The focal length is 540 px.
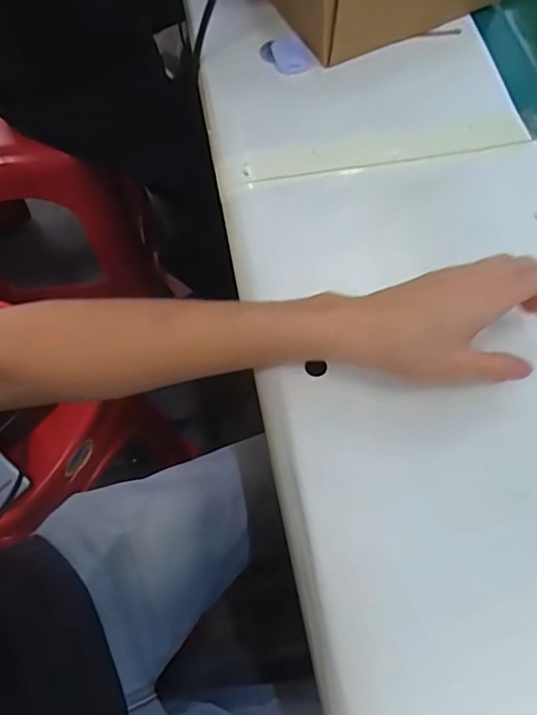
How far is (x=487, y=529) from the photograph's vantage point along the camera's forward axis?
35.0cm

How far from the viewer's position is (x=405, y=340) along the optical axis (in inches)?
12.85

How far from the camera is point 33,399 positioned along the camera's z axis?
1.133 ft

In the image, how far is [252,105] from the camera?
0.489 meters

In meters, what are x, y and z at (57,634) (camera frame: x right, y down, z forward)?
(-0.201, 0.266, 0.485)

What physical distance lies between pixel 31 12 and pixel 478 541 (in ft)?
2.220

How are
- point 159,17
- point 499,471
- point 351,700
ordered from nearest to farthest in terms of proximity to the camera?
1. point 351,700
2. point 499,471
3. point 159,17

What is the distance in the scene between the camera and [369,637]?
0.333m

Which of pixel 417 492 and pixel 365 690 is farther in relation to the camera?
pixel 417 492

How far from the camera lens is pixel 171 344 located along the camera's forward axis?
13.40 inches

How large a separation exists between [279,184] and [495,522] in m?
0.304

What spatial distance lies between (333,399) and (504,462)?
0.123 metres

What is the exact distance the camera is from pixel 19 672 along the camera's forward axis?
46.6cm

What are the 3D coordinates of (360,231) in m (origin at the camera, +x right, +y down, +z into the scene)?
(0.080, -0.108, 0.485)

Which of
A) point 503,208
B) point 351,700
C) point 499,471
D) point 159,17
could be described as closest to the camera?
point 351,700

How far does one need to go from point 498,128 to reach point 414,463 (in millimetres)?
289

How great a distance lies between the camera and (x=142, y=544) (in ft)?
1.608

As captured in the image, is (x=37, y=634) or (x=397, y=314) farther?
(x=37, y=634)

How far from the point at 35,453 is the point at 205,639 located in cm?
39.9

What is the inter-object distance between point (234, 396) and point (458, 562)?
0.760 m

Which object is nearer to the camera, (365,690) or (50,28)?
(365,690)

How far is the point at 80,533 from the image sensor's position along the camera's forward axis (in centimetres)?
48.9

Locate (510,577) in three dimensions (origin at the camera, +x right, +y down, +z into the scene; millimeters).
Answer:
(158, 144, 334)
